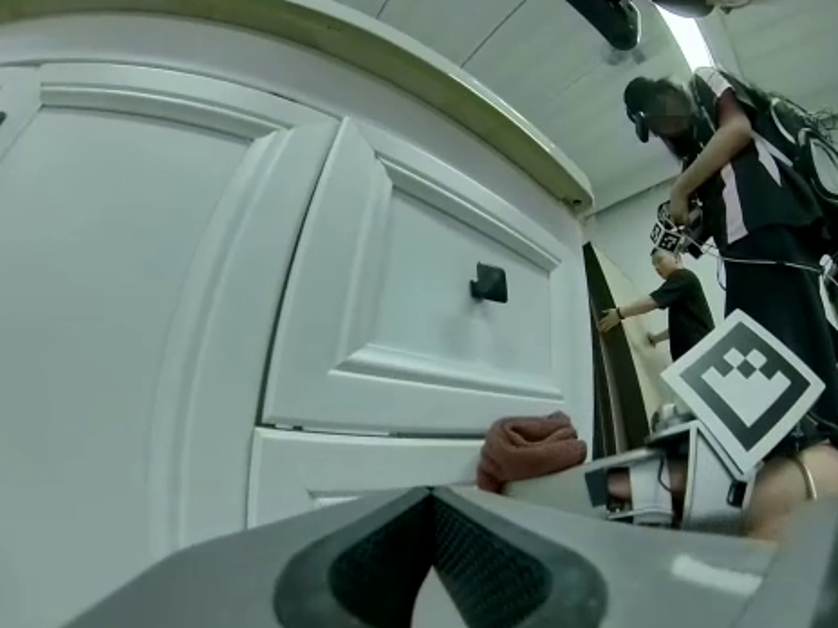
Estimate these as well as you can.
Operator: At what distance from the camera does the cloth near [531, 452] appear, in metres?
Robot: Around 0.159 m.
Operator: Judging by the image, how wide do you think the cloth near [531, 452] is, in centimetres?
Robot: Around 4.1 cm.
